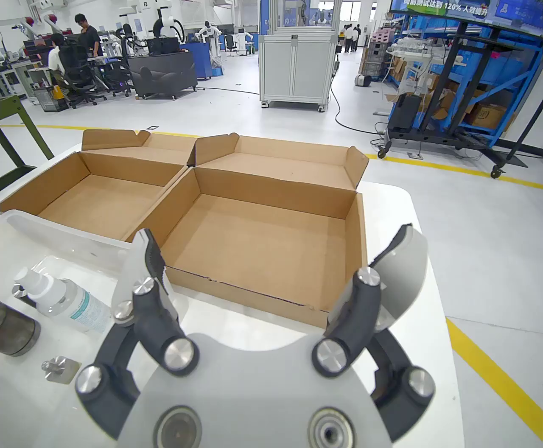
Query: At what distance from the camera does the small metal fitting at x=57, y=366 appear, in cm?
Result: Somewhere near 19.2 centimeters.
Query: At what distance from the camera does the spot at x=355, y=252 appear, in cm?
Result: Somewhere near 28.5 centimeters.
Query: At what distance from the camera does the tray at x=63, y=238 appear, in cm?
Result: Somewhere near 27.8 centimeters.
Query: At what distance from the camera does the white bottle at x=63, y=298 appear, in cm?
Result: Somewhere near 19.6 centimeters.
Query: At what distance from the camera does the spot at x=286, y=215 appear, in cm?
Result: Somewhere near 40.2 centimeters.
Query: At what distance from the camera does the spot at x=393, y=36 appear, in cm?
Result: Somewhere near 348.8 centimeters.
